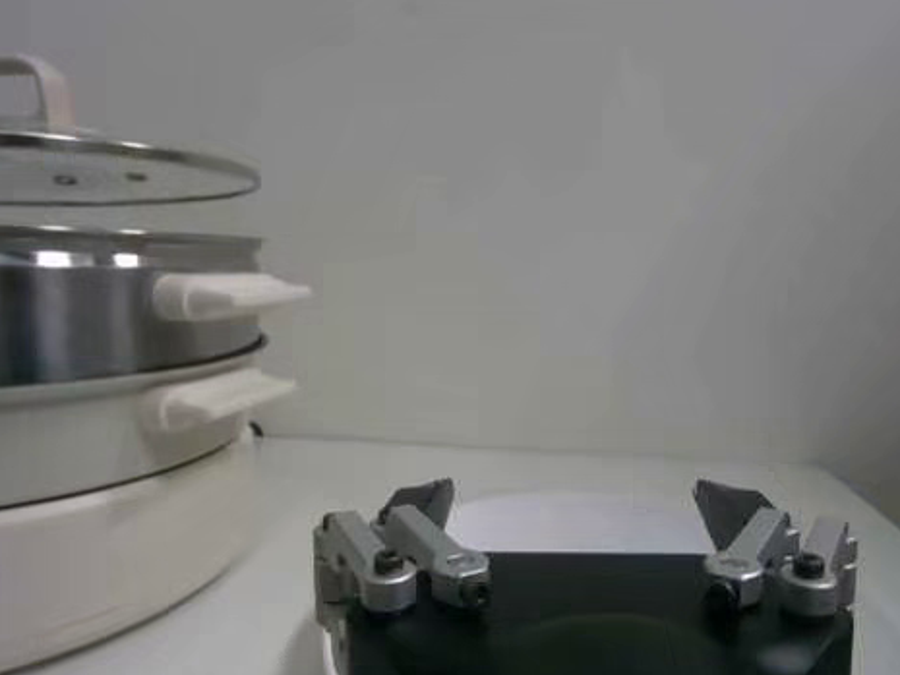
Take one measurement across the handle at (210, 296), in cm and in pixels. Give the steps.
True size: about 8.4 cm
Opposite edges: (153, 296), (306, 296)
Apparent size = 306 - 153 = 153 px
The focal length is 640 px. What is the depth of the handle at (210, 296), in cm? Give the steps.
Distance = focal length * true size / apparent size = 640 * 8.4 / 153 = 35.1 cm
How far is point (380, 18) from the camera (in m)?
0.63
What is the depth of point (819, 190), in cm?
64.6
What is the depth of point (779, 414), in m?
0.69
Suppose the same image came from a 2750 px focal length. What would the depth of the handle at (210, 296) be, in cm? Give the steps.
Distance = focal length * true size / apparent size = 2750 * 8.4 / 153 = 151.0 cm
